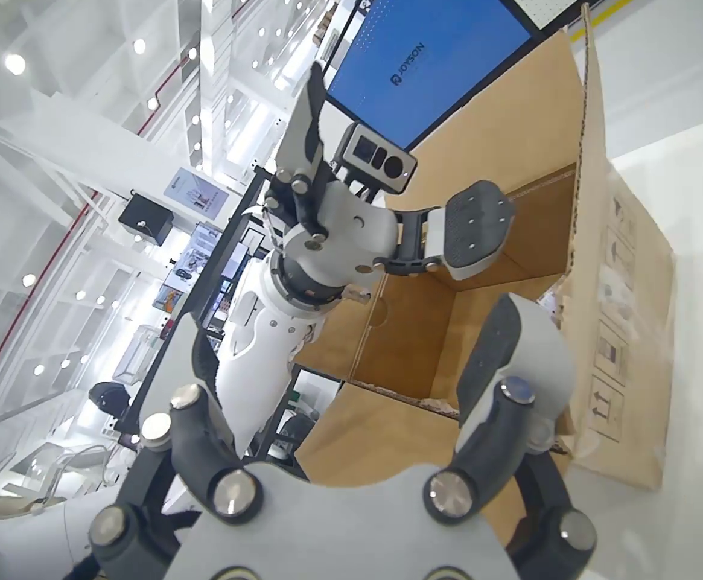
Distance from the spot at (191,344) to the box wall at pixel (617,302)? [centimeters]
26cm
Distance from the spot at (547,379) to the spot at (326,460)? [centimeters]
37cm
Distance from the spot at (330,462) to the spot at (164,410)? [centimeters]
34cm
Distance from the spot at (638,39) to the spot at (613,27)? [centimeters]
26cm
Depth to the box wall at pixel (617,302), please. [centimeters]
20cm
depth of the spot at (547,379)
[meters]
0.08m
